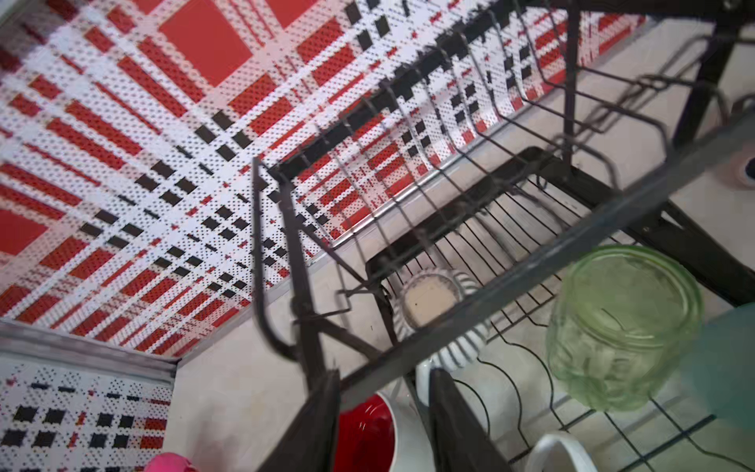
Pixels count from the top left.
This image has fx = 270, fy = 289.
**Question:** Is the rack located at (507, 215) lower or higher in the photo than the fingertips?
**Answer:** Higher.

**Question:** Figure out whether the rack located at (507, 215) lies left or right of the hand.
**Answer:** Right.

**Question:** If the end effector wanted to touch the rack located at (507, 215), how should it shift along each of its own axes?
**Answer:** 7.1 in right, 2.4 in down and 11.3 in forward.

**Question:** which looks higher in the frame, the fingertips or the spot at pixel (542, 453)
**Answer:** The fingertips.

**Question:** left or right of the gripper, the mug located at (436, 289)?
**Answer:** Right.

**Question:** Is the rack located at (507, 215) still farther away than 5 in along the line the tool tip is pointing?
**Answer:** Yes.

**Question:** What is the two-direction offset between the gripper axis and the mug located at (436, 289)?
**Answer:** 2.2 in right and 3.2 in down.

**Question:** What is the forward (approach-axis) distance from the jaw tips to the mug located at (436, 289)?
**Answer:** Approx. 6.1 in.

